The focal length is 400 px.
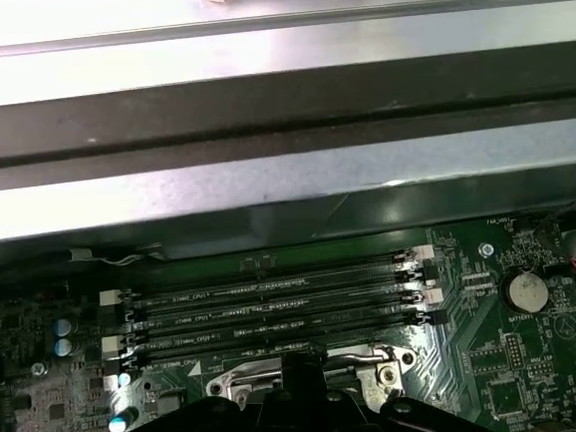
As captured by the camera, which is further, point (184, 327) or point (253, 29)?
point (253, 29)

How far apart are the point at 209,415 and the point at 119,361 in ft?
0.28

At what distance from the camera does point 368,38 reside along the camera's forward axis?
252 millimetres

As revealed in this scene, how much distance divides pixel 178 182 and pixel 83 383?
0.18m

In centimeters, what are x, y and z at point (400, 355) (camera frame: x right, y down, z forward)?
(5.6, 7.0, 19.8)

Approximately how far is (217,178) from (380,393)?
0.17 meters

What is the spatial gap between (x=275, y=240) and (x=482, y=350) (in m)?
0.12

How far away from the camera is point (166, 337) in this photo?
0.19 metres

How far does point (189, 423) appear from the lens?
103 millimetres

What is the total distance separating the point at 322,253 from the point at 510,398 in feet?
0.39

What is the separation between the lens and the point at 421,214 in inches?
7.10

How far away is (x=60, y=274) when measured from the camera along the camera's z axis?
0.18 m

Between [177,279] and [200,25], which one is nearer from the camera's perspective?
[177,279]

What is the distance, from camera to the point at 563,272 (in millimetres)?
209

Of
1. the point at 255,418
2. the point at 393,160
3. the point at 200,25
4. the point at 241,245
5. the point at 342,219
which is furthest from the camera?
the point at 200,25

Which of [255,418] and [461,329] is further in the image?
[461,329]

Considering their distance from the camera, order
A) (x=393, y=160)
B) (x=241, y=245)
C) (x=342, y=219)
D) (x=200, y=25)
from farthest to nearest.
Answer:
(x=200, y=25) > (x=241, y=245) > (x=342, y=219) > (x=393, y=160)

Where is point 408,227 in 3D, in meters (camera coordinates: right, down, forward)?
(0.062, 0.006, 0.206)

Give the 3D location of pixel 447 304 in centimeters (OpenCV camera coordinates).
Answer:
(8.2, 4.6, 20.5)

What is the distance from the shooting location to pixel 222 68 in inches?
9.49

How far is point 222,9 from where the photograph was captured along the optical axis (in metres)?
0.25

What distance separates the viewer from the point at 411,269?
19.7cm

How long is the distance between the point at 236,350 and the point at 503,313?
138 mm
